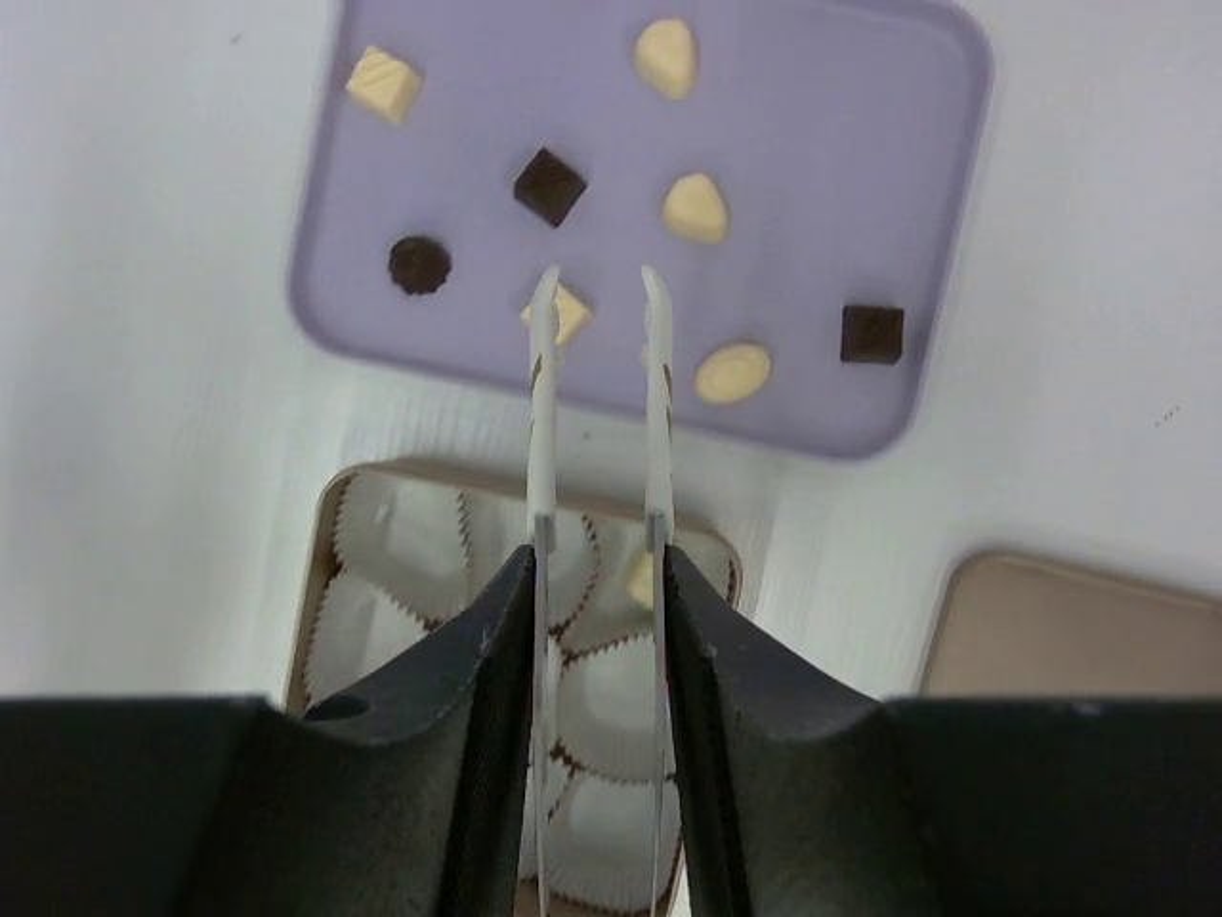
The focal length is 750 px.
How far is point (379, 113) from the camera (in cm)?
36.1
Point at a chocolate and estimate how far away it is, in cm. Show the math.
Location: (417, 262)
Edge pixels: (397, 242), (440, 285)
Size in the image = sqrt((440 - 397)^2 + (285 - 242)^2) = 61 px
Real size ≈ 2.8 cm
Distance = focal length * real size / size in the image = 750 * 2.8 / 61 = 34.4 cm
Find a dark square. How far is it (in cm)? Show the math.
Location: (548, 186)
Edge pixels: (525, 170), (573, 205)
Size in the image = sqrt((573 - 525)^2 + (205 - 170)^2) = 59 px
Real size ≈ 2.7 cm
Distance = focal length * real size / size in the image = 750 * 2.7 / 59 = 34.3 cm
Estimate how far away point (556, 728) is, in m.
0.344
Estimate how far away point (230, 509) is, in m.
0.374
